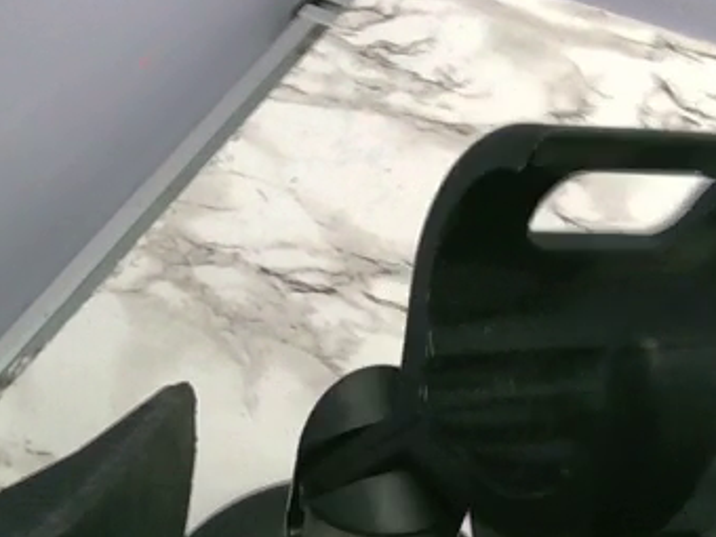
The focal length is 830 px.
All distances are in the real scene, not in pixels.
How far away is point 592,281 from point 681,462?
1.57 inches

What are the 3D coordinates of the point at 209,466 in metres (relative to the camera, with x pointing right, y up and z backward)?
(-0.048, -0.064, -0.265)

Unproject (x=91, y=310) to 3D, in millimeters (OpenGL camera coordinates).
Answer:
(-97, -15, -300)

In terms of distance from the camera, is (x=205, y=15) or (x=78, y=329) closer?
(x=78, y=329)

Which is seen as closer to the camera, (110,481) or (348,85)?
(110,481)

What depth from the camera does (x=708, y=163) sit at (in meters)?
0.10

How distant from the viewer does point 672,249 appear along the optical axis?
11.4 cm

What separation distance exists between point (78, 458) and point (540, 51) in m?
0.33

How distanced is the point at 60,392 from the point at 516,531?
0.22m

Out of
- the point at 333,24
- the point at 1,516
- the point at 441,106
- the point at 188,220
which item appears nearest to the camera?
the point at 1,516

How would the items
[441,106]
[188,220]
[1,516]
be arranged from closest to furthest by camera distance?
[1,516] → [188,220] → [441,106]

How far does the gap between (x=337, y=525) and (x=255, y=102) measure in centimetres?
27.3

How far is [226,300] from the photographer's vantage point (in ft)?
1.00

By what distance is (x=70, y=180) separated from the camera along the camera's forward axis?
1.091 feet

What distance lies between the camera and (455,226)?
10.7 cm

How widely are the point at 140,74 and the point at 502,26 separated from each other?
17.1 cm

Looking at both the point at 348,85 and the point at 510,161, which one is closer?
the point at 510,161

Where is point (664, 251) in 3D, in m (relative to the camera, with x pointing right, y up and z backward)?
(0.043, 0.002, -0.115)

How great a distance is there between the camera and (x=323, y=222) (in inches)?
12.84

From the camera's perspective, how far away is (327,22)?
0.40 m

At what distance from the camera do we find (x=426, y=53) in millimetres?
387

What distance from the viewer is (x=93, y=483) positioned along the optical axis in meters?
0.10

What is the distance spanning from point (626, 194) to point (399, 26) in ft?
0.45
